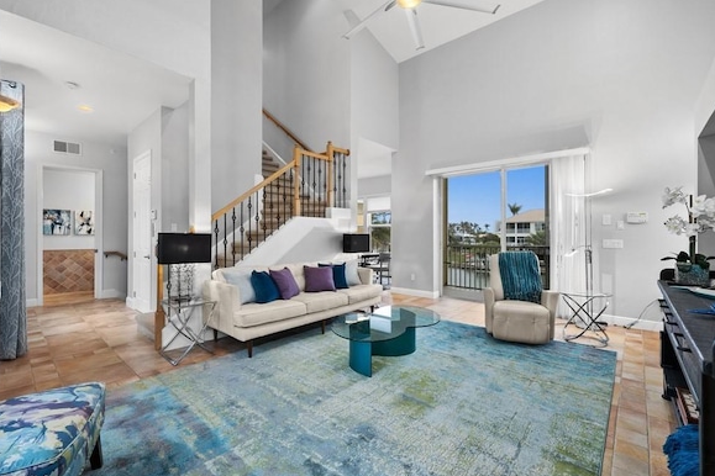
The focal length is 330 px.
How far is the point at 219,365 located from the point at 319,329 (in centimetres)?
138

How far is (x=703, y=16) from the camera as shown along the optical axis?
385 centimetres

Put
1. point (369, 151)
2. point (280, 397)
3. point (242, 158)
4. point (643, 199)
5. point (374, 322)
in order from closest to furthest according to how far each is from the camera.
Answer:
1. point (280, 397)
2. point (374, 322)
3. point (643, 199)
4. point (242, 158)
5. point (369, 151)

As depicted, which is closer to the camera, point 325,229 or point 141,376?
point 141,376

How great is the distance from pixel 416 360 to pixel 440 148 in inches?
168

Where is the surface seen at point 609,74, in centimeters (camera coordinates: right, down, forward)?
(345, -224, 445)

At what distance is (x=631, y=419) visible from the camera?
2206 mm

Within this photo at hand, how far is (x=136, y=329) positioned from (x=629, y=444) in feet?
16.4

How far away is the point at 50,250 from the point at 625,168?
33.8 feet

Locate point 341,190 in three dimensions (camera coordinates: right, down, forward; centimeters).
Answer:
(-28, -84, 579)

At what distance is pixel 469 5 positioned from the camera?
3.41 m

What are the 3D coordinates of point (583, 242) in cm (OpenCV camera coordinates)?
(318, 6, 460)

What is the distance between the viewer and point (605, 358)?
3242 mm

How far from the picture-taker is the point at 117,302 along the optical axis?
5991 mm

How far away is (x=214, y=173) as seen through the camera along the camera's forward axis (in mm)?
5270

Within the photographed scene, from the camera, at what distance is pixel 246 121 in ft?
18.3

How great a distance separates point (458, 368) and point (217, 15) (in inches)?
243

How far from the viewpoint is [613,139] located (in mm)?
4434

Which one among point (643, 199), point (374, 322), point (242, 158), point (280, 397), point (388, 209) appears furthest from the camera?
point (388, 209)

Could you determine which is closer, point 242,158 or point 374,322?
point 374,322

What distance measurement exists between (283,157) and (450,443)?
612cm

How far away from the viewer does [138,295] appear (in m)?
5.47
